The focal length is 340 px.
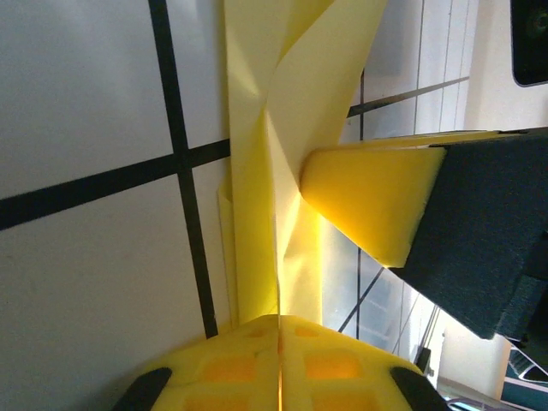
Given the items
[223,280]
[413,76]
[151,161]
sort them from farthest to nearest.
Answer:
[413,76], [223,280], [151,161]

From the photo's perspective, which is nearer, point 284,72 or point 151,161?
point 151,161

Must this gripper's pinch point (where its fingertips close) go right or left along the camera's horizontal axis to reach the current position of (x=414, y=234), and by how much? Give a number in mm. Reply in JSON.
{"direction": "right", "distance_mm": 35}

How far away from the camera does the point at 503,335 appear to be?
3.85 inches

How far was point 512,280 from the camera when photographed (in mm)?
86

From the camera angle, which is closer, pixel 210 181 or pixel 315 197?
pixel 210 181

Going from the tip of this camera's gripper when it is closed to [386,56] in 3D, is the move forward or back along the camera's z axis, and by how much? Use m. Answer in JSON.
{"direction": "forward", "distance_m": 0.067}

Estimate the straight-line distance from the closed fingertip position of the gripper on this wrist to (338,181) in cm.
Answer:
4.6

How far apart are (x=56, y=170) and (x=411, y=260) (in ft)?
0.26

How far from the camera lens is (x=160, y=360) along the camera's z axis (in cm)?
6.8

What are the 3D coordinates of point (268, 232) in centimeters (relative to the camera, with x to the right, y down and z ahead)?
(-0.1, 0.7, 9.5)

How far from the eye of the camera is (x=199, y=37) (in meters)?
0.07

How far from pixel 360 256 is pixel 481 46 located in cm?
46.2

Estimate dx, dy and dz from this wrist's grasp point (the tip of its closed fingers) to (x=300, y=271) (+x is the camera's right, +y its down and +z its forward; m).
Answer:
(0.008, -0.013, 0.020)

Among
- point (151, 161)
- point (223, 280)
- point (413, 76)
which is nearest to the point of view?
point (151, 161)

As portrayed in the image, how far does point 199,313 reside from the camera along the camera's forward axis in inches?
3.12

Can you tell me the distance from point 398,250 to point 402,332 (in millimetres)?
252

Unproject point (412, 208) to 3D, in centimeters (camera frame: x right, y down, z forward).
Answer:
(3.5, 0.0, 8.5)

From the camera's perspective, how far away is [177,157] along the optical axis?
6.7cm

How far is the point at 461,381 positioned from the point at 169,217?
31.26 inches

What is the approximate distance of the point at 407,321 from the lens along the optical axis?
0.31 m

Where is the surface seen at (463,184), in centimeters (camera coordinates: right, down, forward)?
(4.7, -0.6, 8.3)

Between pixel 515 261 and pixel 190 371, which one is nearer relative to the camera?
pixel 190 371

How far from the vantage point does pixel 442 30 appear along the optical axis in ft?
0.85

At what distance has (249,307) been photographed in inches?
3.70

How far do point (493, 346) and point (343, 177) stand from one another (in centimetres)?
68.7

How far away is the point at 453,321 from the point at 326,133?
0.66 m
